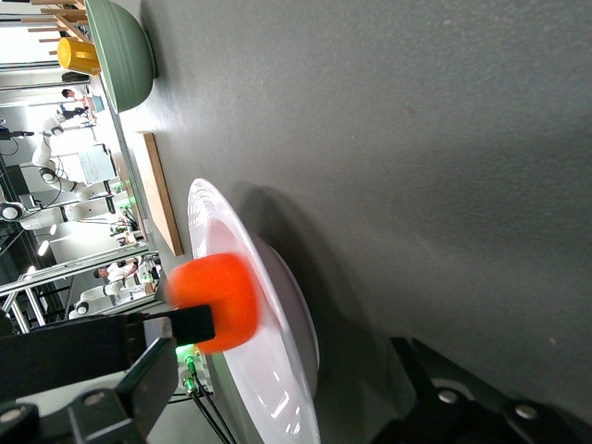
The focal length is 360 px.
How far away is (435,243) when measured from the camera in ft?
0.386

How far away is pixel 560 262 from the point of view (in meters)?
0.085

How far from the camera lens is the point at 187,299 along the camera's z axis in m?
0.227

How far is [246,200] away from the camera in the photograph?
27.3cm

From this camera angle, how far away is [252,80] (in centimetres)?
20.6

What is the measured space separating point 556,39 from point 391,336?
119mm

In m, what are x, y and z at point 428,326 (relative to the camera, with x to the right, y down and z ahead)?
(0.048, 0.038, 0.131)

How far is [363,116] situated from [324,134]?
1.12 inches

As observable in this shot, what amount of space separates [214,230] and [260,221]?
0.141ft

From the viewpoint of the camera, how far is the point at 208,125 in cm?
30.9

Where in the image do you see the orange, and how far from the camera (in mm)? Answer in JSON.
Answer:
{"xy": [218, 302], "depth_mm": 227}

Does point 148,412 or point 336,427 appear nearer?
point 148,412

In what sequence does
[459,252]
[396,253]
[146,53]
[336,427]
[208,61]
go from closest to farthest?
[459,252], [396,253], [336,427], [208,61], [146,53]

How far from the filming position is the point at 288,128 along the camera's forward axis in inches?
7.26

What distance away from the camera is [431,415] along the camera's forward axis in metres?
0.095

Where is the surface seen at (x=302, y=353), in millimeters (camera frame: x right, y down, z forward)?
(2, 67, 183)

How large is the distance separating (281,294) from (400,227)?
87mm

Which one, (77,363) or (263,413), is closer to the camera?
(77,363)
